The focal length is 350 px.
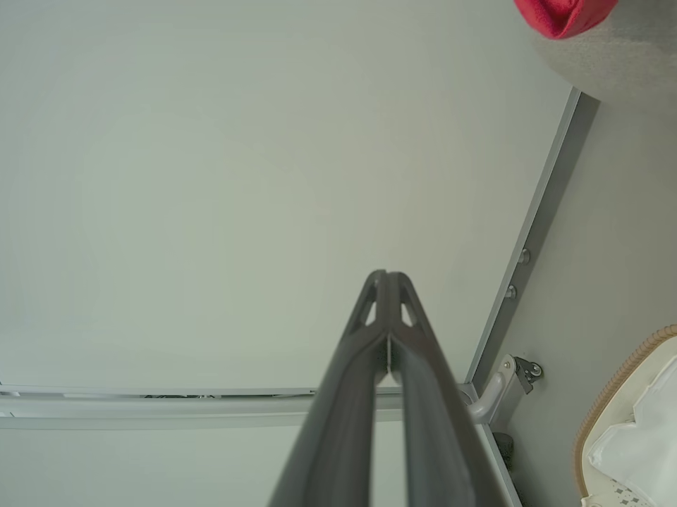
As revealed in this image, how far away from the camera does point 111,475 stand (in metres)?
0.681

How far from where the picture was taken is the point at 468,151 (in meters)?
0.604

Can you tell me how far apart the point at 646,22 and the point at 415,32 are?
417 millimetres

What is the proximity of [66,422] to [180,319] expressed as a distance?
323 mm

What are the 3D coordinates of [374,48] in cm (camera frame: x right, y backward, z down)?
(5.7, -52.7, -32.0)

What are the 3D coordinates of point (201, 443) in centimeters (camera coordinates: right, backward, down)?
(-28.3, -74.1, 39.8)

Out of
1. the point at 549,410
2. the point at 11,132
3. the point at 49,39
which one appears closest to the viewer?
the point at 49,39

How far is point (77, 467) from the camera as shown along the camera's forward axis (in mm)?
687

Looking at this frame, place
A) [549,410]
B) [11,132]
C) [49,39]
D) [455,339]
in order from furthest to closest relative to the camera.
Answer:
1. [455,339]
2. [549,410]
3. [11,132]
4. [49,39]

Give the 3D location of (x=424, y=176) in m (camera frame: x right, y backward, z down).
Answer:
(0.160, -0.629, -0.144)

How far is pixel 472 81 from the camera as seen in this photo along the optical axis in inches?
21.46

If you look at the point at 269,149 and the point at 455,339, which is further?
the point at 455,339

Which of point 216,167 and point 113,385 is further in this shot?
point 113,385

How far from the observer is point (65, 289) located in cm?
72.0

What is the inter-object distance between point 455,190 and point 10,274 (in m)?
0.863

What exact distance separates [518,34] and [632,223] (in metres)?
0.354

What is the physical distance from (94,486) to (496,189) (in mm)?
943

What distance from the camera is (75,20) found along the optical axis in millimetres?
502

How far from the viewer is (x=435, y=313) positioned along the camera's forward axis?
79.2 cm

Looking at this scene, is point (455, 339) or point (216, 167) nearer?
point (216, 167)

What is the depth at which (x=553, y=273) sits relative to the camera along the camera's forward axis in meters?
0.680

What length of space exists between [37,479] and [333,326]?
0.621 m

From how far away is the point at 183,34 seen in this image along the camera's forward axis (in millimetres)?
519
